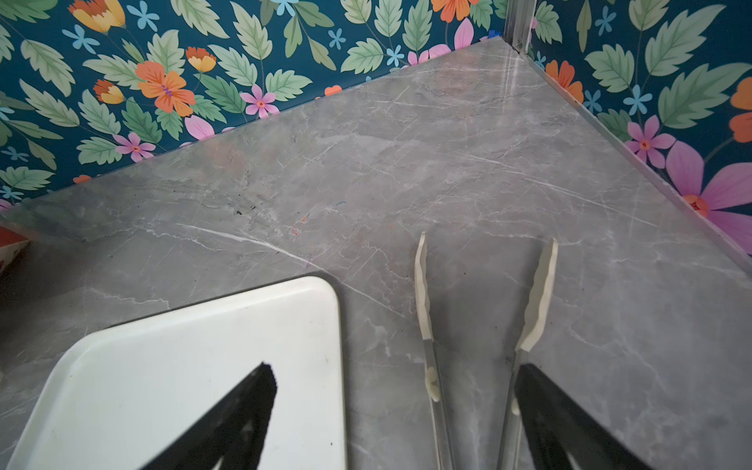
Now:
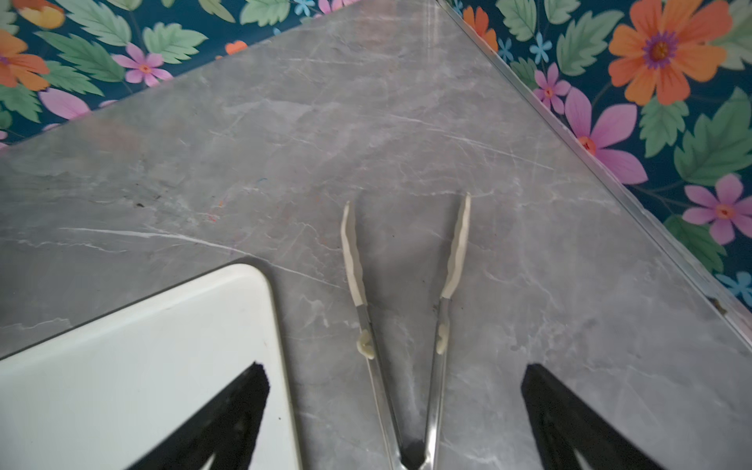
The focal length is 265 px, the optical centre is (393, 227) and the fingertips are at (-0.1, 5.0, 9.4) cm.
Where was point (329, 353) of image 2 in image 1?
[388, 384]
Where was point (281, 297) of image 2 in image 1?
[347, 316]
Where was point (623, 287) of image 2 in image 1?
out of view
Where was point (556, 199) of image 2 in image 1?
[661, 260]
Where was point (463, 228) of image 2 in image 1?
[549, 276]
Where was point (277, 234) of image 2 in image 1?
[350, 255]
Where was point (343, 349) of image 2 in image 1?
[402, 384]
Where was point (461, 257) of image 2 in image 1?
[545, 308]
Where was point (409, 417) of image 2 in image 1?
out of view
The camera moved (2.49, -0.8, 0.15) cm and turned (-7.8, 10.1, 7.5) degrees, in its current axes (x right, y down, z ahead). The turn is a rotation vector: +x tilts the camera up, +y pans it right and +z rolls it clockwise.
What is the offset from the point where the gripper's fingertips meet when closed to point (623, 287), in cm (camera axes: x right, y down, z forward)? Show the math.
Match in image 1: out of view, so can't triangulate
Estimated depth ≈ 22.1 cm
Right of the camera ≈ 19.2 cm
Down from the camera ≈ 4.7 cm
Offset = (right, down, depth) - fingertips = (19.2, 4.7, 22.1) - (-0.1, 5.0, 9.4) = (19.3, -0.3, 12.7) cm
If I closed now, would that point be between the fingertips? no
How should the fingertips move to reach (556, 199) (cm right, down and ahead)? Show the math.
Match in image 1: (661, 260)
Lens distortion: small
With the camera's turn undone = (661, 260) rotated by (7.8, -10.1, -7.5) degrees = (580, 194)
Parallax in x = 580 - 556 = 24 px
Pixels from centre = 580 - 393 = 187 px
Depth = (focal length × move right - pixels from centre × move ahead) / parallax = (265 × 2.49 - 187 × 0.15) / 24 = (659.85 - 28.05) / 24 = 631.8 / 24 = 26.3 cm
Right of the camera ≈ 16.1 cm
Down from the camera ≈ -2.6 cm
Offset = (right, down, depth) - fingertips = (16.1, -2.6, 26.3) - (-0.1, 5.0, 9.4) = (16.2, -7.6, 16.9) cm
If I closed now, would that point be between the fingertips? no
